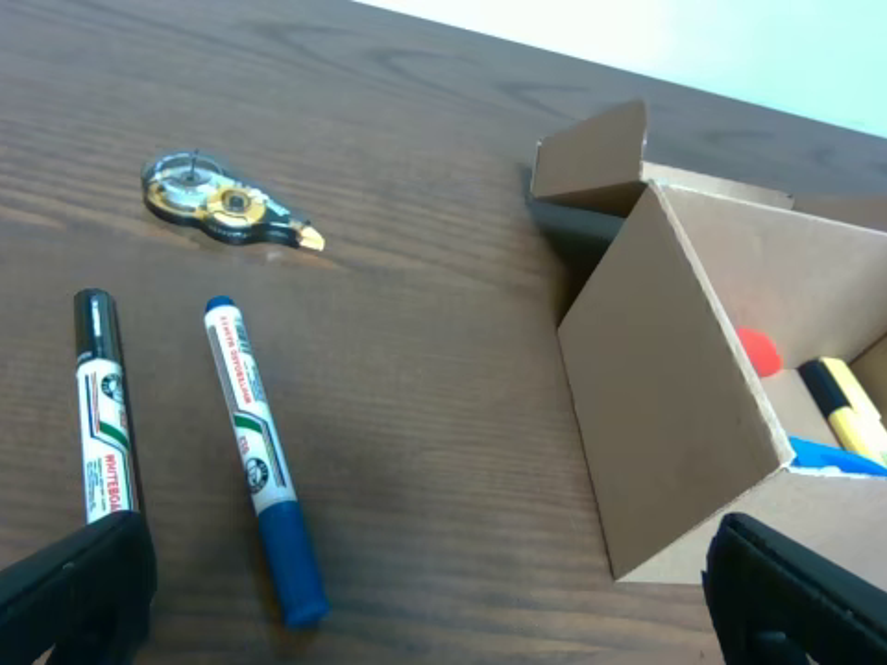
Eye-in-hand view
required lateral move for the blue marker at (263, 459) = left
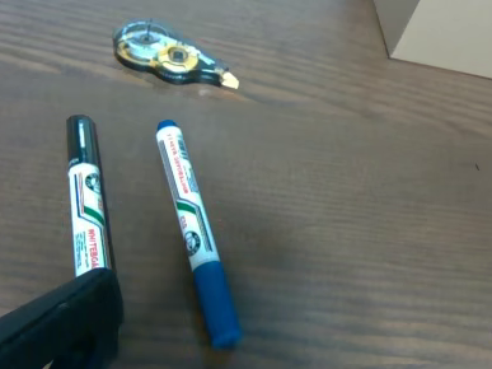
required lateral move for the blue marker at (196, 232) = left
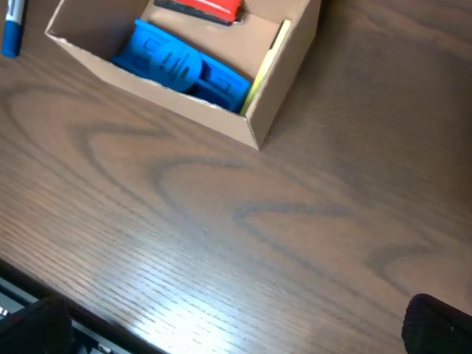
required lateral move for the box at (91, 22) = left
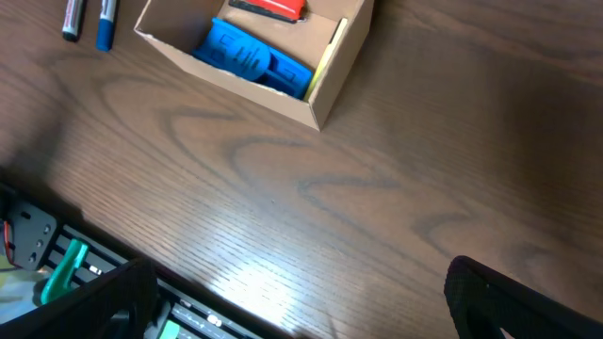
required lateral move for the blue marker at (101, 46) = left
